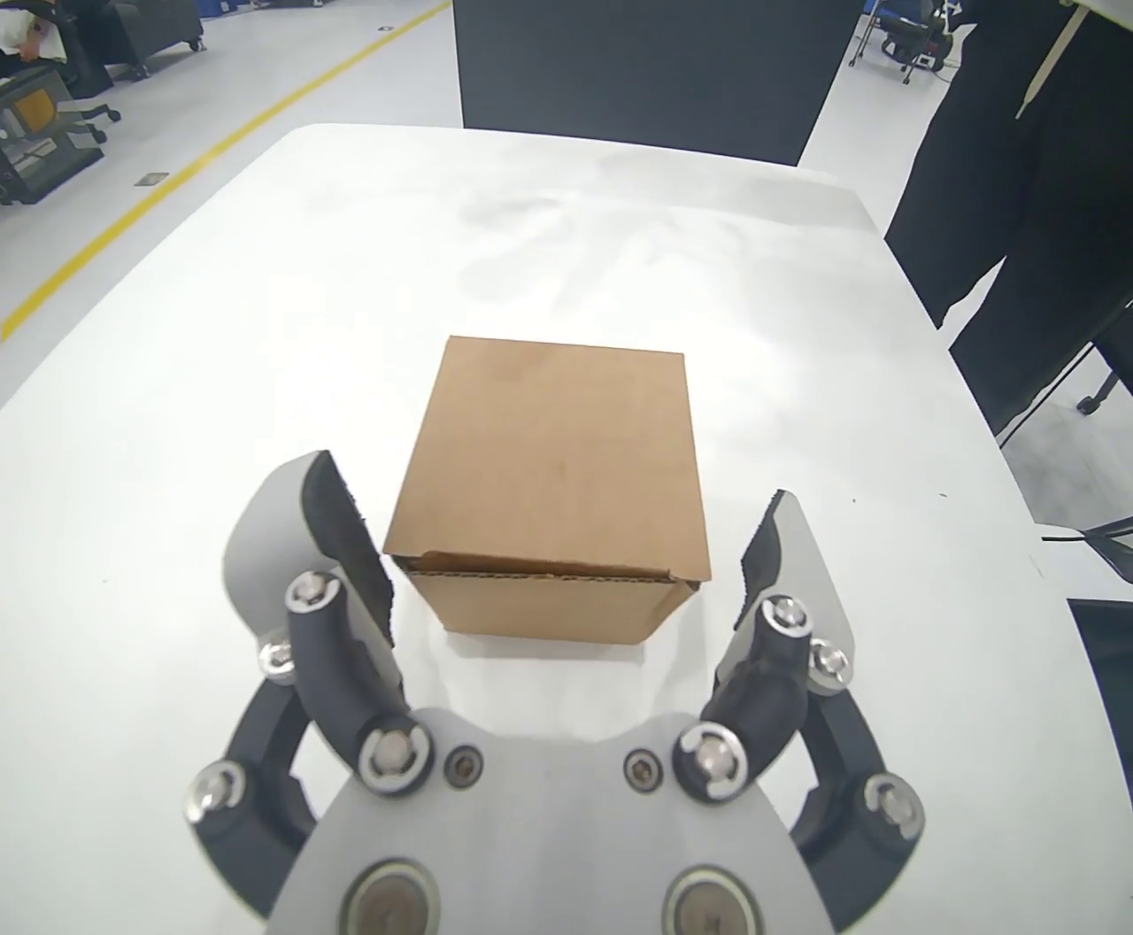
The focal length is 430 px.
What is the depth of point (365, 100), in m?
2.278
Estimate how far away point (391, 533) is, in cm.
10.4
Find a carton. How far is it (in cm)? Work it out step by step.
Location: (549, 497)
Edge pixels: (403, 480), (702, 503)
Size in pixels = sqrt((702 - 403)**2 + (503 - 480)**2) = 300 px
Real size ~ 8.2 cm
Depth = focal length * real size / size in pixels = 430 * 8.2 / 300 = 11.8 cm
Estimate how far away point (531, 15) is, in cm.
71.9
